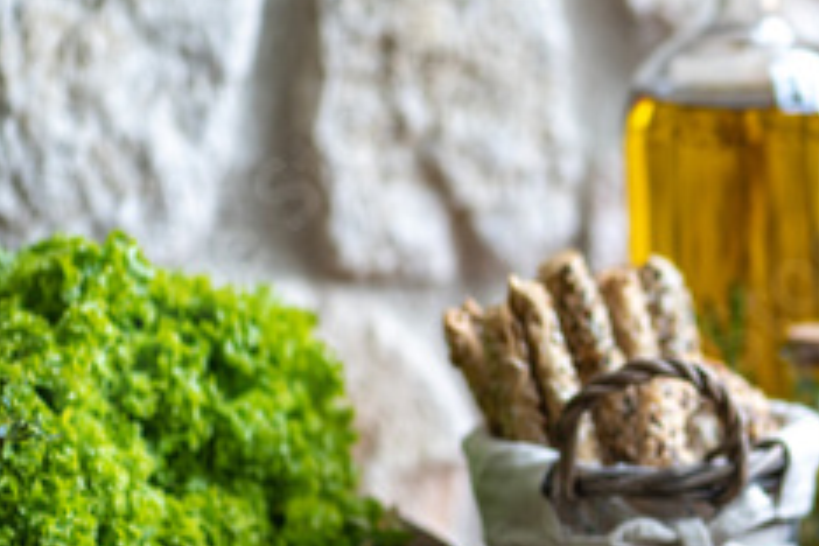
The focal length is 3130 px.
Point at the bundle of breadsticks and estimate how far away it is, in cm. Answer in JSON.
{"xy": [586, 348], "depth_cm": 133.8}
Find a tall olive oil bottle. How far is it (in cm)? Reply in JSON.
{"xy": [747, 138], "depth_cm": 149.9}
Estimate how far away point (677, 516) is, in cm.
129.3
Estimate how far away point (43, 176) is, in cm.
152.6
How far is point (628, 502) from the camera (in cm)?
129.0
